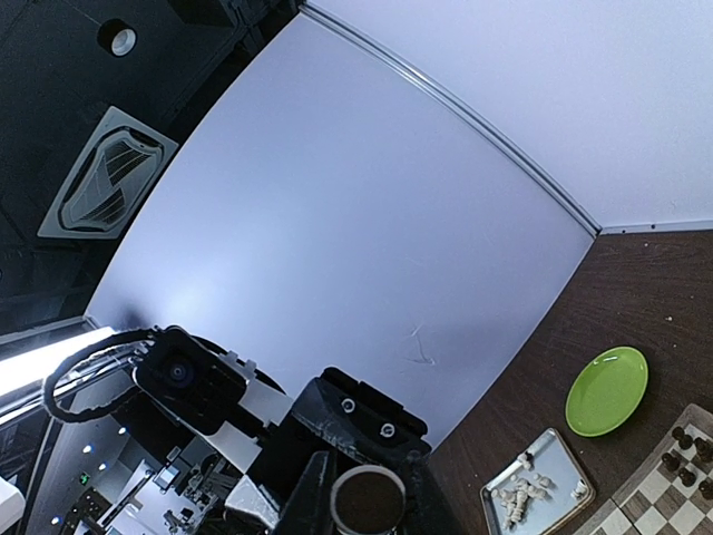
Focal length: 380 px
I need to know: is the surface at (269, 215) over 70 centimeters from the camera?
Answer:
yes
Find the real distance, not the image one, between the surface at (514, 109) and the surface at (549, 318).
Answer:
46 centimeters
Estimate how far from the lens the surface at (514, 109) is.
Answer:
70 centimeters
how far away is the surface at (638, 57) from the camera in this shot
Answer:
35 centimeters
